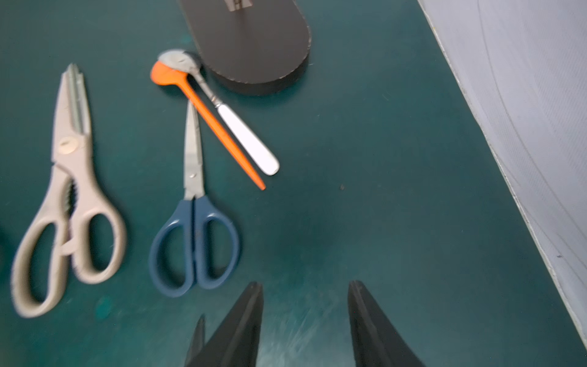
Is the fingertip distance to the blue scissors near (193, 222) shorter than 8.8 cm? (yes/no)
no
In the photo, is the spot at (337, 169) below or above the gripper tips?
above
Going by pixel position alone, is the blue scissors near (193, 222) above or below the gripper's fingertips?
above
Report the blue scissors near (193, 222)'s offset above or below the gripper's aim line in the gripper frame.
down by 2.3 cm
